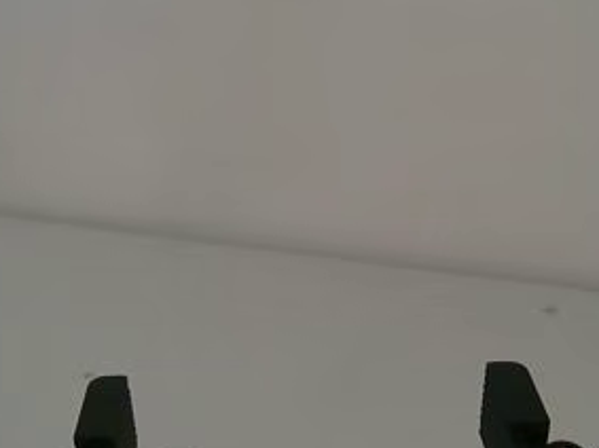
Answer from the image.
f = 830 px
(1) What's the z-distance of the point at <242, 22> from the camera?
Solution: 56.2 cm
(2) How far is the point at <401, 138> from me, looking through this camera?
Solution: 59.5 cm
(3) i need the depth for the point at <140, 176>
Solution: 63.4 cm
